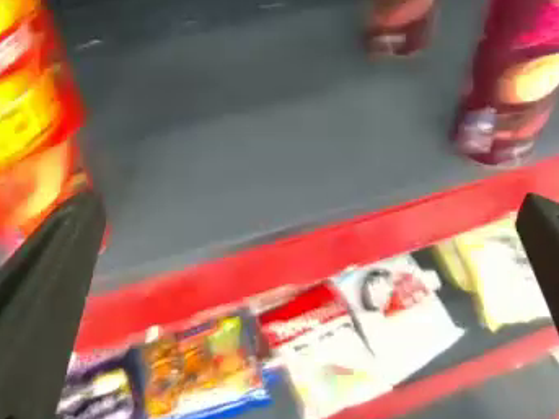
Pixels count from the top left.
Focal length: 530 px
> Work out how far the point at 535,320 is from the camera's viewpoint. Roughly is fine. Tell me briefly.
Maybe 31 in.
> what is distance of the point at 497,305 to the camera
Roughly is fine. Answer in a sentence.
That's 31 in.
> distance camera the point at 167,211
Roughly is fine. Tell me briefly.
Depth: 15 in.
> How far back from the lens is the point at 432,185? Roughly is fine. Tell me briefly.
About 16 in.
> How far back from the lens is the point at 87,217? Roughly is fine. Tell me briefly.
Roughly 5 in.
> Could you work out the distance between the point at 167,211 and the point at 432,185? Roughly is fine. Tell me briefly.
8 in
